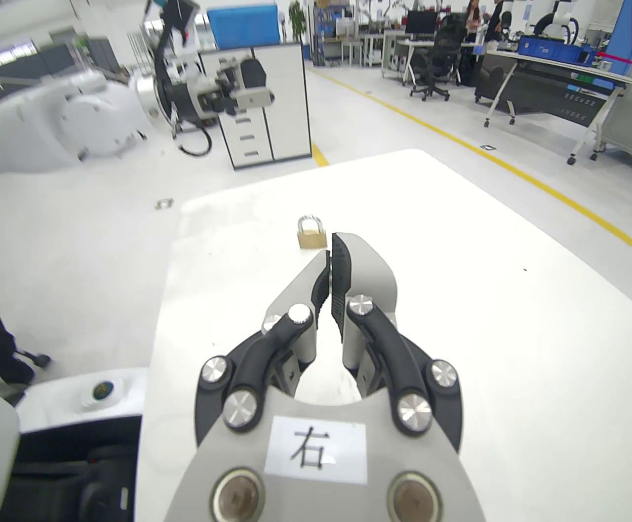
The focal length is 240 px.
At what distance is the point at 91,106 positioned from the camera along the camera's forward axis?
231.2 cm

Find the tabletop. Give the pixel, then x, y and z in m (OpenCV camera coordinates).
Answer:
(469, 277), at (0.197, 0.033, 0.310)

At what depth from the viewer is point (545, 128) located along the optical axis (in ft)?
8.368

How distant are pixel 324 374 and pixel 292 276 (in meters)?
0.143

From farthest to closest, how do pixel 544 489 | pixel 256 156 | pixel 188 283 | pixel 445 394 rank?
1. pixel 256 156
2. pixel 188 283
3. pixel 544 489
4. pixel 445 394

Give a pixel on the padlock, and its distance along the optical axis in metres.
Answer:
(311, 233), 0.361 metres

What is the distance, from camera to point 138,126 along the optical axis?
279.9 cm

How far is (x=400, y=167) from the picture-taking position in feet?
1.773

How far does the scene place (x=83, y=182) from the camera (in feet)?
7.860

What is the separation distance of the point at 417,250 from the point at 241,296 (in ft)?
0.865

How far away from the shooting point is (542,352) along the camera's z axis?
0.235 m

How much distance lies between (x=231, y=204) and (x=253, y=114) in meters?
1.778

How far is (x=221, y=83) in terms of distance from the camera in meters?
0.307

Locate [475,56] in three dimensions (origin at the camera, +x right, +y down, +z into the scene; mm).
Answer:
(2673, -3399, 3844)

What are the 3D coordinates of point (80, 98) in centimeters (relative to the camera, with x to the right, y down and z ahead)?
(-259.2, -165.1, 224.0)

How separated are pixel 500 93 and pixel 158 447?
3878mm

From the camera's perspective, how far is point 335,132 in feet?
9.251

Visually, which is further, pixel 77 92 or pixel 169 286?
pixel 77 92

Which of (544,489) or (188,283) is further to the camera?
(188,283)
